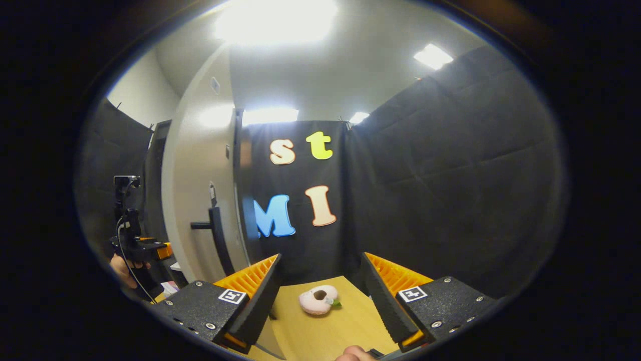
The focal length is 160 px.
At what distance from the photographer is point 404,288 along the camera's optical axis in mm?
73

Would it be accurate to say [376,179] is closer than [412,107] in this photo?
No

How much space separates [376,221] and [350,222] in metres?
0.192

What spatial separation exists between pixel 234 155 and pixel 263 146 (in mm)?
730

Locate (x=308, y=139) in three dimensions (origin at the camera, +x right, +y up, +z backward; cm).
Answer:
(-10.1, 38.8, -118.1)

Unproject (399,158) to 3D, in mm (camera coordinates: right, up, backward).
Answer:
(421, 159, -775)

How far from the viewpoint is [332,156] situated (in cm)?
117.2

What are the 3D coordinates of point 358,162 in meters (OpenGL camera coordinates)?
(0.255, 0.170, -1.076)

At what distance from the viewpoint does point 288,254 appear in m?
0.852

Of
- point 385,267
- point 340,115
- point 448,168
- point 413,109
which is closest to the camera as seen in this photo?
point 385,267

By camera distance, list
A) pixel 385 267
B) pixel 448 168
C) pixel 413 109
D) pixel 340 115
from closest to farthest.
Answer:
1. pixel 385 267
2. pixel 448 168
3. pixel 413 109
4. pixel 340 115

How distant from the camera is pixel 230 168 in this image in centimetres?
36.3

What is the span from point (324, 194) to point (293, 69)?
122.1cm

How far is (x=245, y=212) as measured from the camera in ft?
1.370

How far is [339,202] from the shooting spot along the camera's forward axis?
3.444 ft

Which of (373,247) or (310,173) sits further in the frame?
(310,173)

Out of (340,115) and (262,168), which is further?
(340,115)

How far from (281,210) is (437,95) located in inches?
44.96

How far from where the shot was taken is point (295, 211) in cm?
95.7

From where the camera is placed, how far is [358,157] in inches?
42.33

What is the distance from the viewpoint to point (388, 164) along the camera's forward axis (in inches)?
33.34

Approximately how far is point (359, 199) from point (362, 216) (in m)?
0.129

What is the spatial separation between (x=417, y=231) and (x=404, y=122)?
0.649 m
